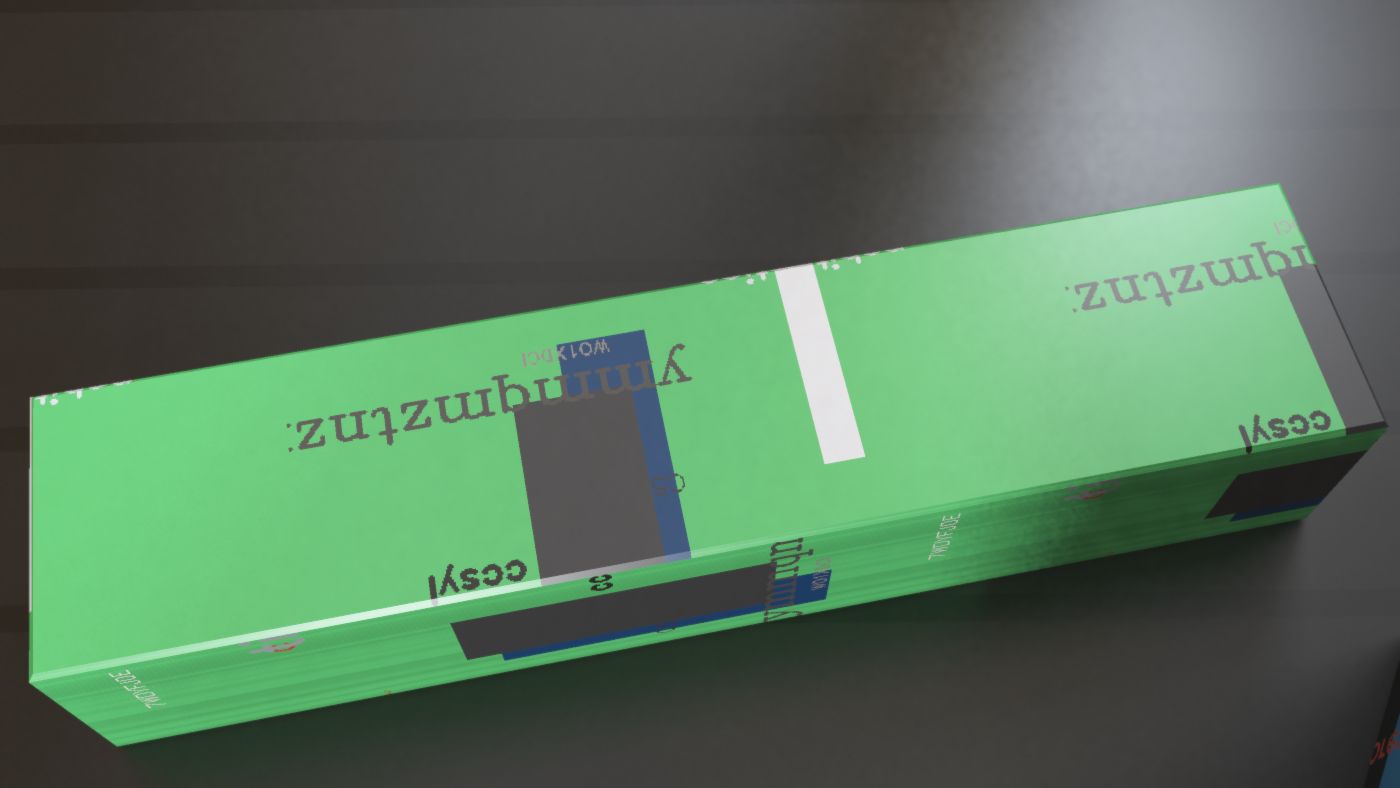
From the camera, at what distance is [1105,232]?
0.783ft

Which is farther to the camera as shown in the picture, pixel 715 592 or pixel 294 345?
pixel 294 345

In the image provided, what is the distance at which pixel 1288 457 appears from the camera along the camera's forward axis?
0.744 ft

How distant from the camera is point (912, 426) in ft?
0.733

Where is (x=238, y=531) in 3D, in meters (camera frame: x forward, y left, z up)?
(0.216, 0.065, -0.020)

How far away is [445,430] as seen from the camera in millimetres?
223

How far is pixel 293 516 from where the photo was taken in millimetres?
217

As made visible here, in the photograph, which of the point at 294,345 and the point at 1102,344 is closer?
the point at 1102,344

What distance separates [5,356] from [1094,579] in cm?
19.3

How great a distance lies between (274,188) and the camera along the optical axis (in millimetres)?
287

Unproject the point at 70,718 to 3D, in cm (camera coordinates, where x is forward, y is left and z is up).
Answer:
(24.1, 10.0, -5.1)

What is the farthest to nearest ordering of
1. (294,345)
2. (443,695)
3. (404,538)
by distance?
(294,345)
(443,695)
(404,538)

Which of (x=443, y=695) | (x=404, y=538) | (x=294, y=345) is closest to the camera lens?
(x=404, y=538)

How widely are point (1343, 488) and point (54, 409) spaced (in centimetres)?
20.7

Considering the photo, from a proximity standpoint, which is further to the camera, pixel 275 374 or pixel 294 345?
pixel 294 345

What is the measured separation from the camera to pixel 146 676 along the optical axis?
8.42 inches

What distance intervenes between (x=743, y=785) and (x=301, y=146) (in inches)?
5.79

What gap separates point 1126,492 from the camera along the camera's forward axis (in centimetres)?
22.6

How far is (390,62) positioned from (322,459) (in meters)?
0.109

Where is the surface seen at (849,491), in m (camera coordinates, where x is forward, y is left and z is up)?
(0.219, -0.021, -0.014)

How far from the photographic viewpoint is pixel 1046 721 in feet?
0.788

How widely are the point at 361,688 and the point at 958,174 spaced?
143 millimetres

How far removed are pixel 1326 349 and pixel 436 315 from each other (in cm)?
14.9
